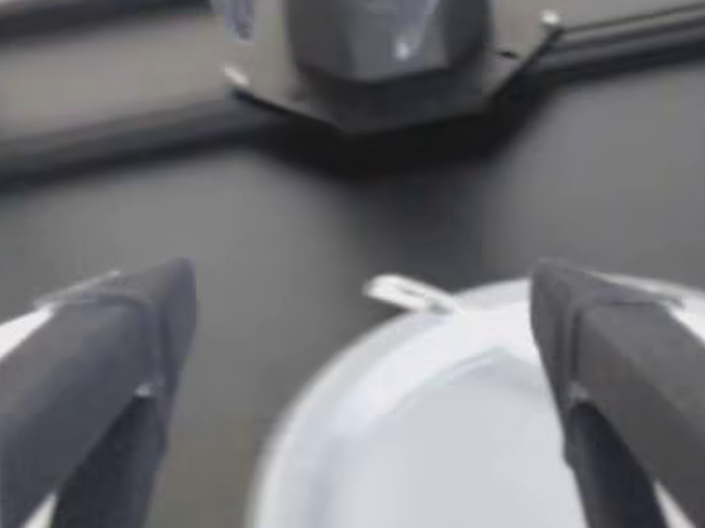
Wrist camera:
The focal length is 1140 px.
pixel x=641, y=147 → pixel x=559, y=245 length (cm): 9.5
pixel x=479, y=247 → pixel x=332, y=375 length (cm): 11.9
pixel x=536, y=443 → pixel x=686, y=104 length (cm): 27.0
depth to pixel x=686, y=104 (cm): 66.8
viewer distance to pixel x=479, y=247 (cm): 60.0
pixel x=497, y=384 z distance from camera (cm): 52.3
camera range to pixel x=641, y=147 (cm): 64.4
